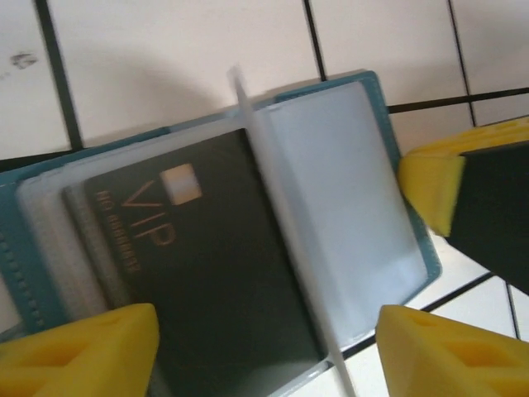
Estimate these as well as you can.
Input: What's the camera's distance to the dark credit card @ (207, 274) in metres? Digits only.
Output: 0.103
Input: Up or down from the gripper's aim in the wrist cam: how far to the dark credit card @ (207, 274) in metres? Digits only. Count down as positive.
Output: -0.006
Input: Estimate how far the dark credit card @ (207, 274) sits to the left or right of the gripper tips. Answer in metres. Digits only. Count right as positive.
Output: -0.019
